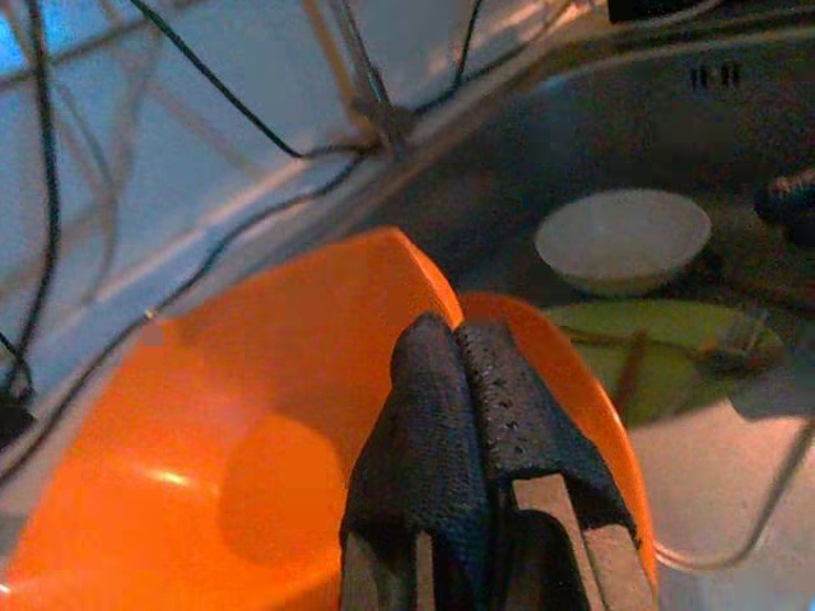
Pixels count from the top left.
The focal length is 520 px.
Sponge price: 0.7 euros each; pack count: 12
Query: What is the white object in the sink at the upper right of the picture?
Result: A white bowl
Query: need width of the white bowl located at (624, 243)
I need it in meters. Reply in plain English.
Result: Something like 0.161 m.
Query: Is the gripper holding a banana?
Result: No, there is no banana in the gripper.
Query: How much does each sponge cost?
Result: Each sponge costs 0.7 euros.
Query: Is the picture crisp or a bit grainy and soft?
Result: The picture is rather grainy and soft.
